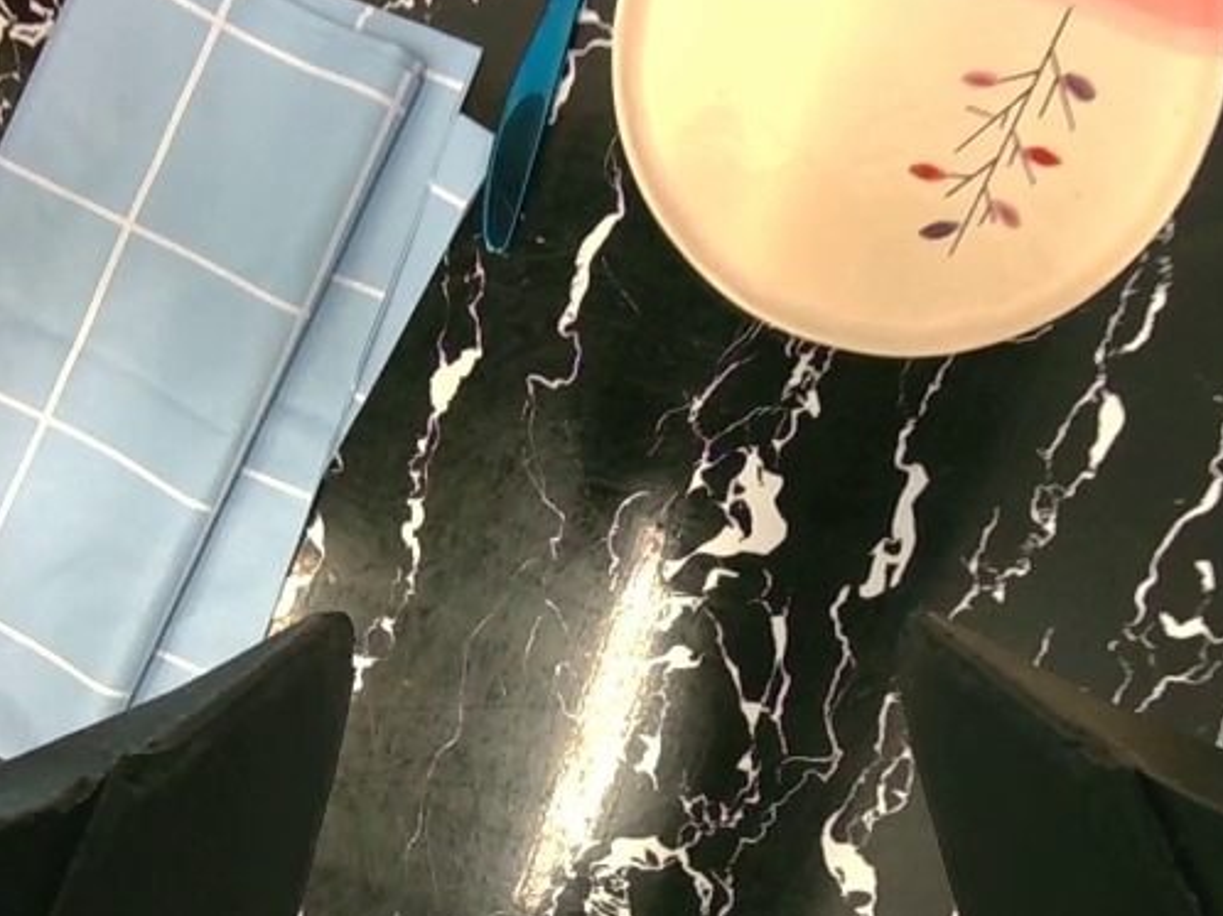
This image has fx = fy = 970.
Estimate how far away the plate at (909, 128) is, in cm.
33.4
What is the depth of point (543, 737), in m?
0.374
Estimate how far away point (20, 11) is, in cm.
37.4
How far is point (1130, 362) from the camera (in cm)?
34.5
